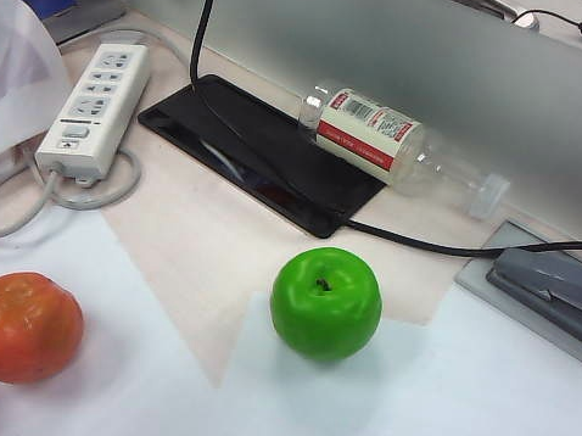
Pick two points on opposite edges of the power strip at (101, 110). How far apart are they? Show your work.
Actual span ≈ 6.0 cm
Edges: (70, 97), (127, 122)
Span in the image = √((127 − 70)² + (122 − 97)²) = 62 px
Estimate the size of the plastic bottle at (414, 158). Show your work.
Actual span ≈ 20.6 cm
Edges: (305, 97), (496, 205)
Span in the image = √((496 − 305)² + (205 − 97)²) = 219 px
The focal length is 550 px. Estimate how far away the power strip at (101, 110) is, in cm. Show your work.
Depth = focal length × actual span ÷ span in the image = 550 × 6.0 ÷ 62 = 53.2 cm
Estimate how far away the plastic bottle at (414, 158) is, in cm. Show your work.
Depth = focal length × actual span ÷ span in the image = 550 × 20.6 ÷ 219 = 51.7 cm
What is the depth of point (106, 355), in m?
0.42
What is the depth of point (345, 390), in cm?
40.8
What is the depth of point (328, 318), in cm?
37.0
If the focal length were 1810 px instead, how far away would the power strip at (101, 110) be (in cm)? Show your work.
Depth = focal length × actual span ÷ span in the image = 1810 × 6.0 ÷ 62 = 175.2 cm
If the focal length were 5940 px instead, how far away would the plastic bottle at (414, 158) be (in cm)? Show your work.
Depth = focal length × actual span ÷ span in the image = 5940 × 20.6 ÷ 219 = 558.7 cm
